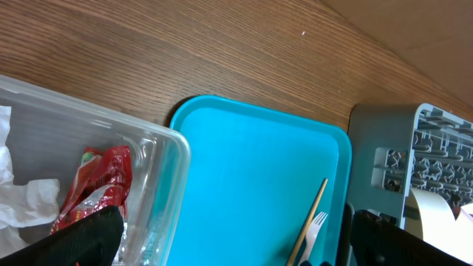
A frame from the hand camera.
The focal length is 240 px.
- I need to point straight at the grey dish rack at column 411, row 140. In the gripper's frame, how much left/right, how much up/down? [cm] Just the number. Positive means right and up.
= (24.2, -8.1)
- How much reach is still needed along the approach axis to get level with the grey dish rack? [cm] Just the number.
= 22.3
